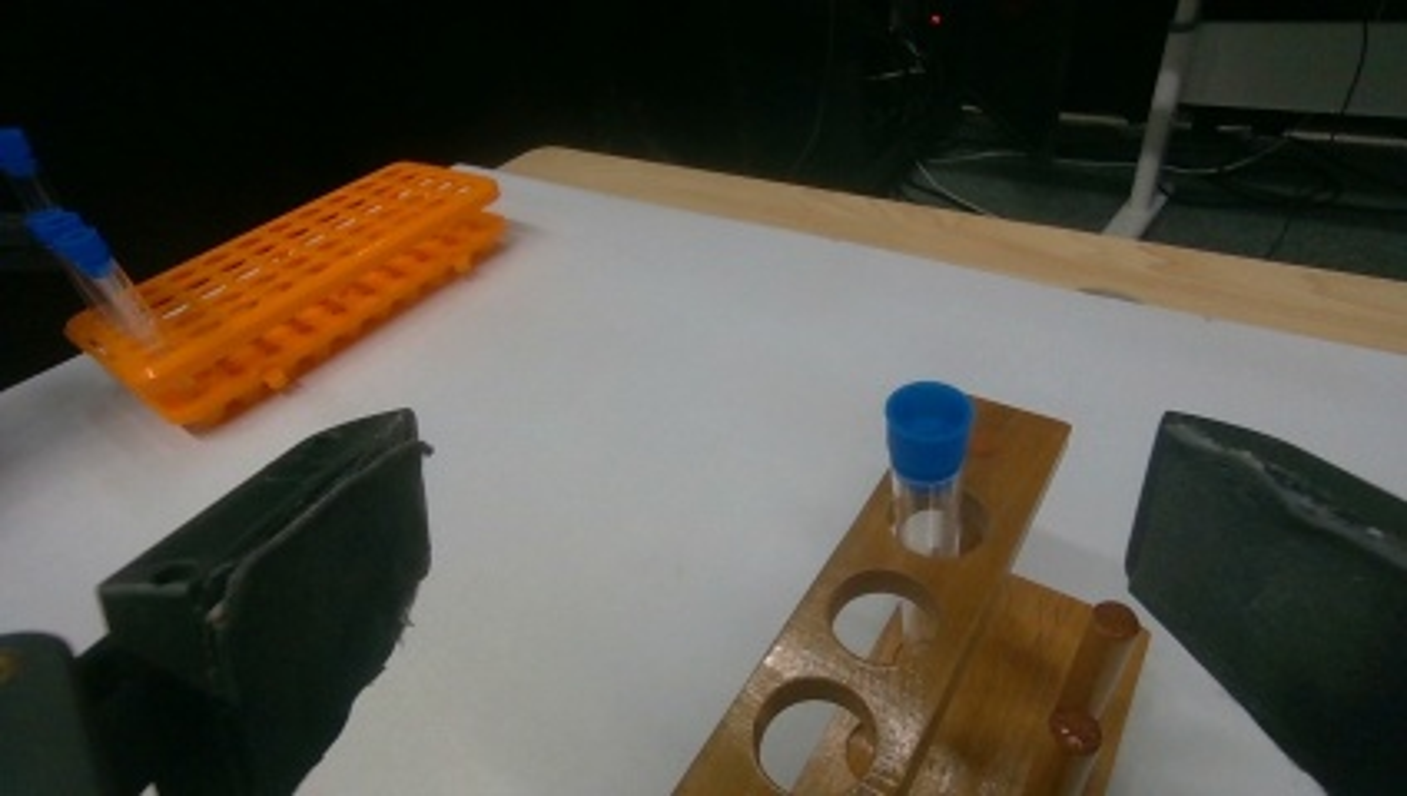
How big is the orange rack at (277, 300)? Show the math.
True span: about 22.9 cm
Edges: (122, 380), (492, 201)
Span in the image = sqrt((492 - 122)^2 + (380 - 201)^2) = 411 px
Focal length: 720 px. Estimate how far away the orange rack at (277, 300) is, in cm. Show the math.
Depth = focal length * true span / span in the image = 720 * 22.9 / 411 = 40.1 cm
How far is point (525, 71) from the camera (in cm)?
142.3
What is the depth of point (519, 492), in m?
0.320
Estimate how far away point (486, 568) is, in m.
0.289
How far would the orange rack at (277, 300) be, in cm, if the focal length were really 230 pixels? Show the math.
Depth = focal length * true span / span in the image = 230 * 22.9 / 411 = 12.8 cm
